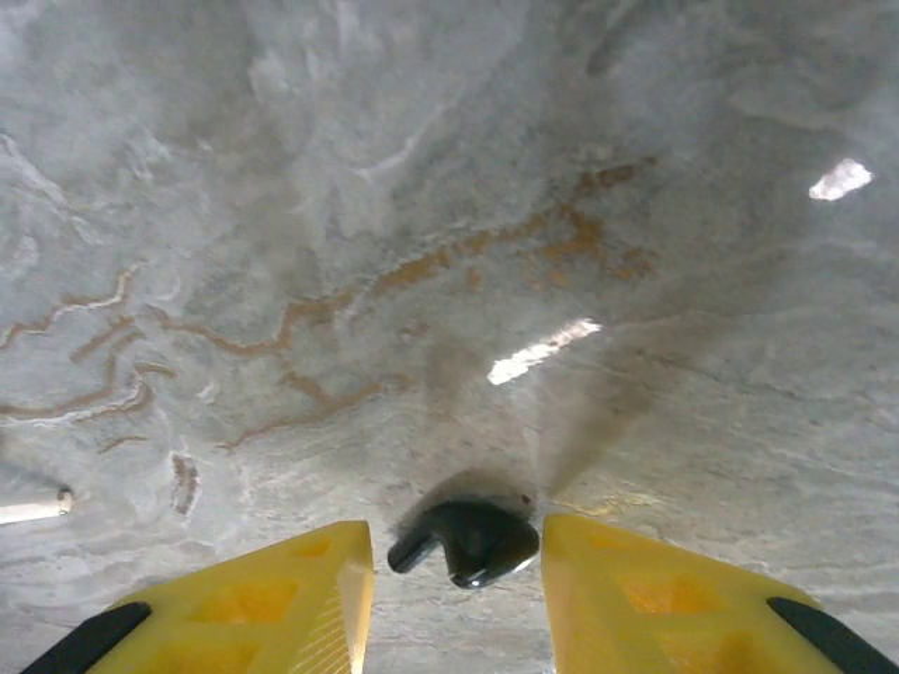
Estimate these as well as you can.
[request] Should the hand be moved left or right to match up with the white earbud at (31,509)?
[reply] Left
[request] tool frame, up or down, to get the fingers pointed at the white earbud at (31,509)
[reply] Down
